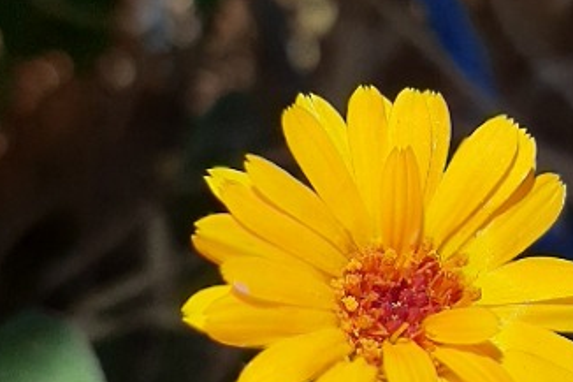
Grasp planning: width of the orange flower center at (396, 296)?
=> 0.013 metres
